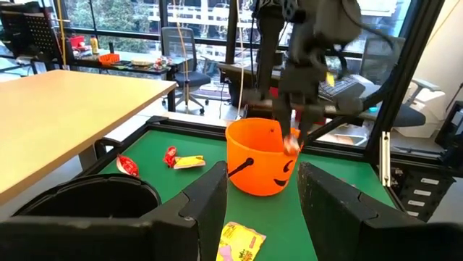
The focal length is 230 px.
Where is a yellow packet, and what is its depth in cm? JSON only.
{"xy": [241, 240], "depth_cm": 42.5}
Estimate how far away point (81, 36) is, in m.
2.445
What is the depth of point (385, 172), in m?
0.628
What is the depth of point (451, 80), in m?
2.444
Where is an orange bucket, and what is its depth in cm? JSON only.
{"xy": [261, 167], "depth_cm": 47.9}
